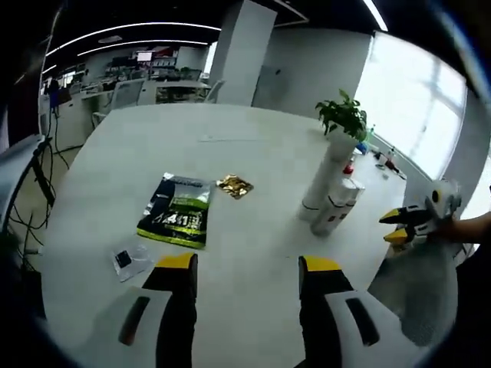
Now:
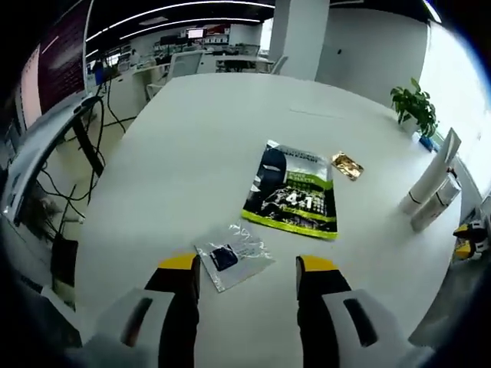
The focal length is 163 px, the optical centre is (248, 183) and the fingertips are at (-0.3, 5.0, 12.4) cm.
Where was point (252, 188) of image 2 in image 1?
[145, 212]
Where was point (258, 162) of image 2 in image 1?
[153, 192]
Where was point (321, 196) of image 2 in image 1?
[196, 215]
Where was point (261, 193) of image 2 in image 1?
[151, 215]
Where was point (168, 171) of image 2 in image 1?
[96, 201]
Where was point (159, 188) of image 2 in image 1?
[90, 214]
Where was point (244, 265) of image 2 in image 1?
[135, 265]
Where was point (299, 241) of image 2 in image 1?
[176, 249]
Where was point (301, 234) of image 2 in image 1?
[178, 244]
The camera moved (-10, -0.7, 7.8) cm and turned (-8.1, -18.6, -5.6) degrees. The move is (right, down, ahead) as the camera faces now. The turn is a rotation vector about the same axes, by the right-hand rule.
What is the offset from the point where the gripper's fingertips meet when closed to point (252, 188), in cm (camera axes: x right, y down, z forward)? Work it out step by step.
Same point in image 1: (145, 212)
Lens distortion: too large to triangulate
Depth by eye ≈ 21.0 cm
Right of the camera = (x − centre x) × depth ÷ focal length = (252 − 248) × 21.0 ÷ 163 = 0.5 cm
Down from the camera = (y − centre y) × depth ÷ focal length = (188 − 183) × 21.0 ÷ 163 = 0.6 cm
Offset = (right, down, depth) − fingertips = (0.5, 0.6, 21.0) − (-0.3, 5.0, 12.4) = (0.8, -4.4, 8.6) cm
Would the fingertips close on that exact spot? no
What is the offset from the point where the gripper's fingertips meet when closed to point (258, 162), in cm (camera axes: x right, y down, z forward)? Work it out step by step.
Same point in image 1: (153, 192)
Lens distortion: too large to triangulate
Depth by eye ≈ 24.8 cm
Right of the camera = (x − centre x) × depth ÷ focal length = (258 − 248) × 24.8 ÷ 163 = 1.5 cm
Down from the camera = (y − centre y) × depth ÷ focal length = (162 − 183) × 24.8 ÷ 163 = -3.2 cm
Offset = (right, down, depth) − fingertips = (1.5, -3.2, 24.8) − (-0.3, 5.0, 12.4) = (1.8, -8.2, 12.4) cm
Would the fingertips close on that exact spot? no
